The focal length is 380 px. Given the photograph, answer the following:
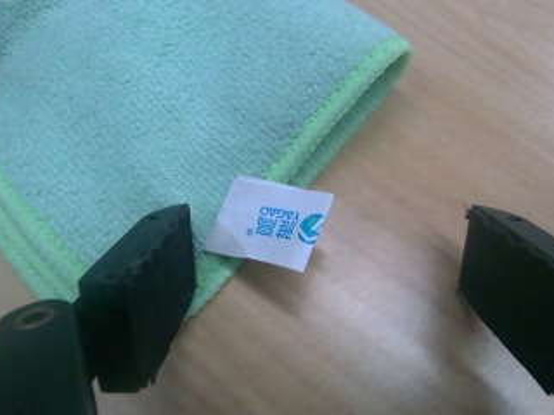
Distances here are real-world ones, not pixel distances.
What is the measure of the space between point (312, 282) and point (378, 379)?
0.03 metres

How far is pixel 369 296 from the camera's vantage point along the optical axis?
10.1 cm

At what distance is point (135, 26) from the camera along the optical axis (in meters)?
0.13

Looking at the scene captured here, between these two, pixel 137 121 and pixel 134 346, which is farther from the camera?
pixel 137 121

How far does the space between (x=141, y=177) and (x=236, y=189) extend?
0.04 m

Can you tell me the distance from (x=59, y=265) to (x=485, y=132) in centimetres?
13.3

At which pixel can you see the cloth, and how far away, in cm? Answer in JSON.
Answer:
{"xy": [144, 111], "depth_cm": 12.2}

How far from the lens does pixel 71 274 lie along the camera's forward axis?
0.10m

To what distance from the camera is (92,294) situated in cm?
6.2

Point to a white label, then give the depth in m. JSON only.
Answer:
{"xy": [270, 223], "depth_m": 0.089}

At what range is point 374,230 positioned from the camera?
4.28 inches

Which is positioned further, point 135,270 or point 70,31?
point 70,31

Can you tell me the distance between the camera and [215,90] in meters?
0.11

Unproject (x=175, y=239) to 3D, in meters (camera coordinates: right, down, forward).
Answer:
(-0.021, 0.007, 0.080)

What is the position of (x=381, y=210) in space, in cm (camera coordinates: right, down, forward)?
(3.1, 0.1, 11.1)

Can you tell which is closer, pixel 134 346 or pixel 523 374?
pixel 134 346

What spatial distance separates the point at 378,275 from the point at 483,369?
0.03m

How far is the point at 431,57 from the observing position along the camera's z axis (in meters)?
0.14

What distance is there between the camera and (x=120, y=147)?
120 mm
